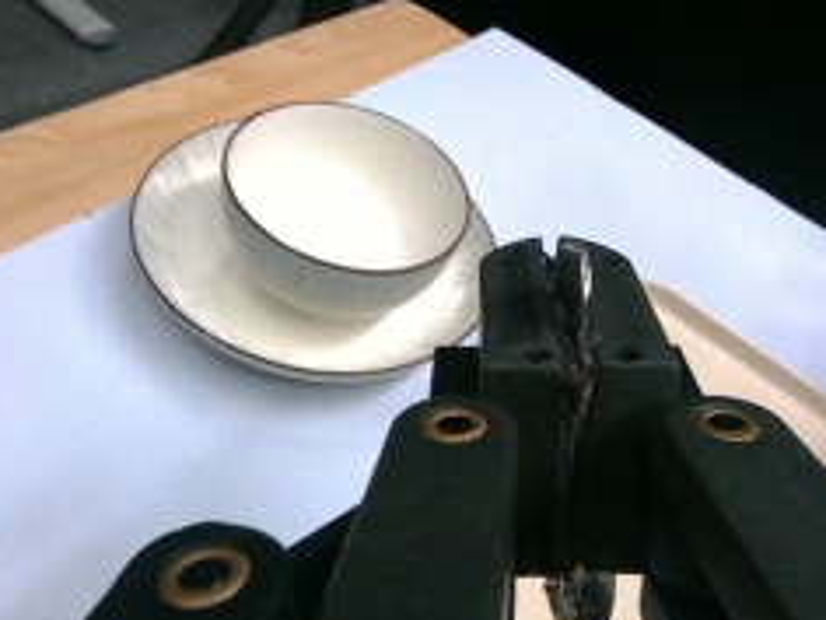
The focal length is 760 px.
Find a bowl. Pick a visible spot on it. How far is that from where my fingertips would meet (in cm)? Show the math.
Where the fingertips would meet: pixel (540, 331), depth: about 11.4 cm
Bowl: pixel (348, 201), depth: about 39.1 cm
Forward = object depth - fingertip depth = 39.1 - 11.4 = 27.7 cm
Right of the fingertips: about -7.5 cm
Down from the fingertips: about -4.8 cm
Straight-line distance = sqrt(forward^2 + right^2 + down^2) = sqrt(27.7^2 + (-7.5)^2 + (-4.8)^2) = 29.1 cm
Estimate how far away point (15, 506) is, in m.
0.28
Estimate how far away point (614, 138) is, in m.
0.59
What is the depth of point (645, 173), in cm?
57.2
